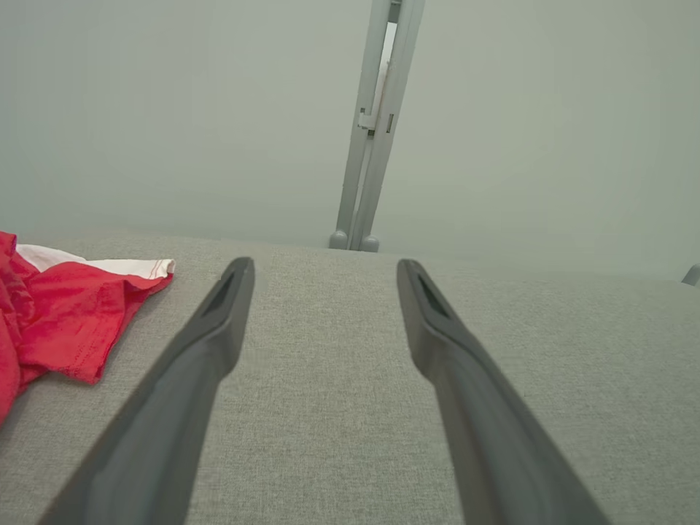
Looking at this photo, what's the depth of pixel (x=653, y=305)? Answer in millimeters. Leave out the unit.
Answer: 492
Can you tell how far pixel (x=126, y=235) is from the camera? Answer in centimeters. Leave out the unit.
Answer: 42.6
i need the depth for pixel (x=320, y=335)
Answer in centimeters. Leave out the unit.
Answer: 31.5
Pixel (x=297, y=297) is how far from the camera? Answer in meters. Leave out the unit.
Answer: 0.357
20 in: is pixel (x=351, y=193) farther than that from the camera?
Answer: yes
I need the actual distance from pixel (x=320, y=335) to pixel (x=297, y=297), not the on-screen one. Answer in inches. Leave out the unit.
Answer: 2.2
